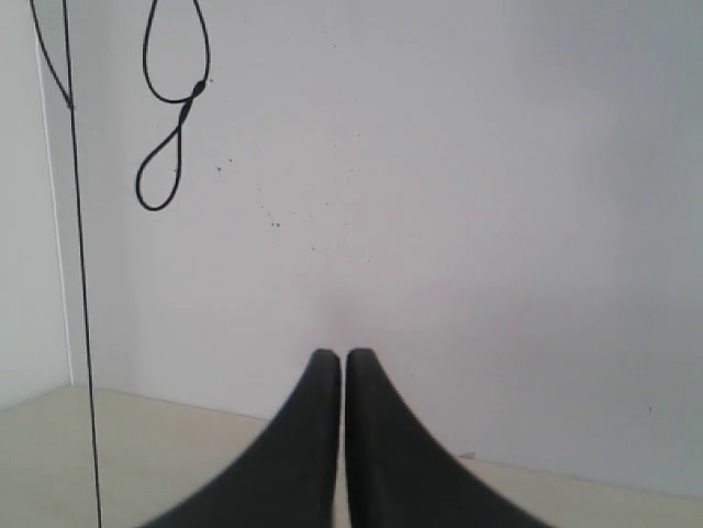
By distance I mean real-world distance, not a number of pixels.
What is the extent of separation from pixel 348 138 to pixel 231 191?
0.210 metres

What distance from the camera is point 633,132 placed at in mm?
588

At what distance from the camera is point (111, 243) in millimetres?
937

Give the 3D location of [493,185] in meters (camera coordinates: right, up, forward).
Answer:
(0.174, 0.068, 0.657)

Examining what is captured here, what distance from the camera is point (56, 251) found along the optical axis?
3.237ft

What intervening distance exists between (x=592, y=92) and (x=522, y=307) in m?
0.259

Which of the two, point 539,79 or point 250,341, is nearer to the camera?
point 539,79

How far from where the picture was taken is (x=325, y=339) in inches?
31.16

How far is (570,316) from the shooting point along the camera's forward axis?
646 mm

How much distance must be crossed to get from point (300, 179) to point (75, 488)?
494 mm

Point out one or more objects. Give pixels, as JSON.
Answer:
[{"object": "looped black cord", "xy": [185, 111]}, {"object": "string", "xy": [87, 331]}]

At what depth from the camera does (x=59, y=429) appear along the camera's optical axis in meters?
0.860

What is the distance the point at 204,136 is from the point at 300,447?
2.607ft

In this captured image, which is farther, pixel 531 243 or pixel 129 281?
pixel 129 281

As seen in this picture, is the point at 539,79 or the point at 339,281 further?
the point at 339,281

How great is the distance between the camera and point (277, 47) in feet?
2.445

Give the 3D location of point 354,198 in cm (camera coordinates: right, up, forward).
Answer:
(0.6, 5.9, 73.5)

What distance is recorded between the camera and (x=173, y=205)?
867 mm
